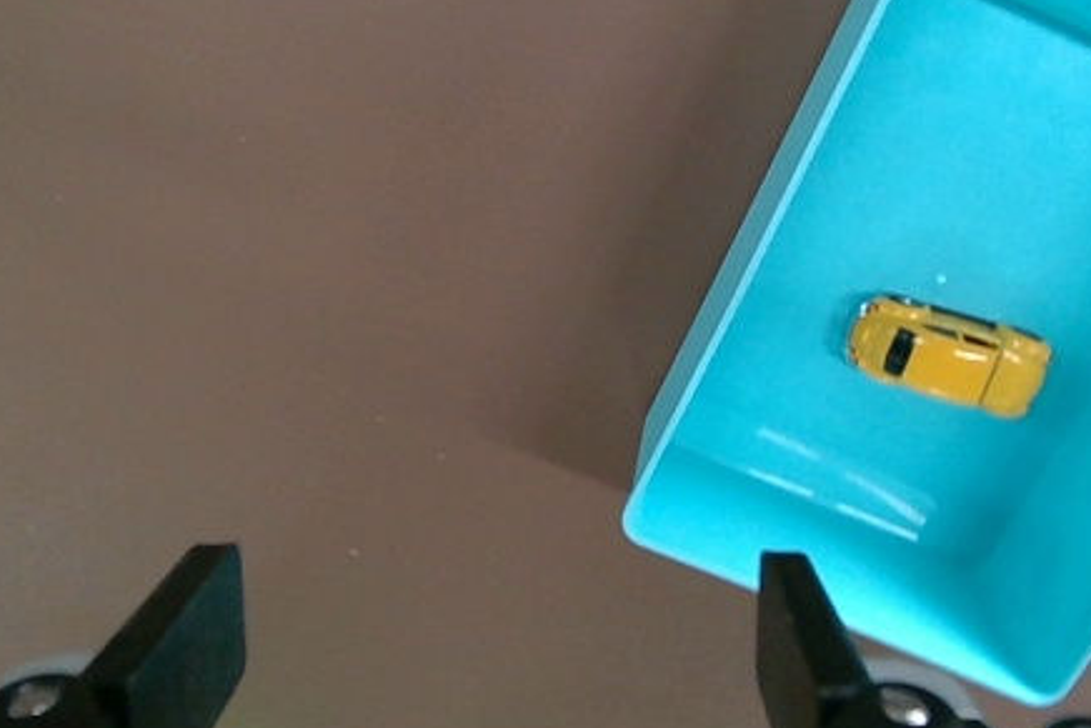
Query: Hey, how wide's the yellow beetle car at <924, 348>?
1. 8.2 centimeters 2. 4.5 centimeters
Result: 2.
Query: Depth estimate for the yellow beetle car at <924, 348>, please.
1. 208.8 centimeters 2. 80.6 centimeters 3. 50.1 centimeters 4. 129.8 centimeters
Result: 3.
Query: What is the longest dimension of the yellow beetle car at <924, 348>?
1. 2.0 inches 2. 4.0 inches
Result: 2.
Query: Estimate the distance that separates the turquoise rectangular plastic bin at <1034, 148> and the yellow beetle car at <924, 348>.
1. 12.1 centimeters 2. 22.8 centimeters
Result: 1.
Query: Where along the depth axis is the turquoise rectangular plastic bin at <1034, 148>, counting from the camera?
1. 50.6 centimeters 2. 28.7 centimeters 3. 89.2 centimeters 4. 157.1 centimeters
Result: 1.
